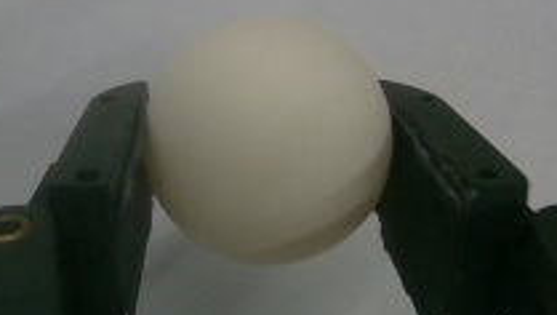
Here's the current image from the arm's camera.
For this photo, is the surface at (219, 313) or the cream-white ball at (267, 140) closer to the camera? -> The cream-white ball at (267, 140), by the look of it.
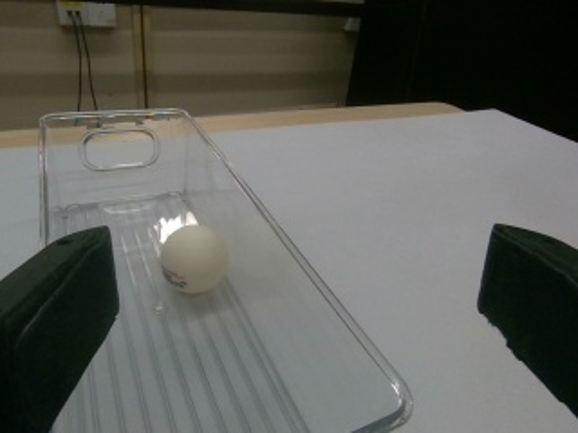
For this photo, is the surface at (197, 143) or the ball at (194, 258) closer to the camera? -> The ball at (194, 258), by the look of it.
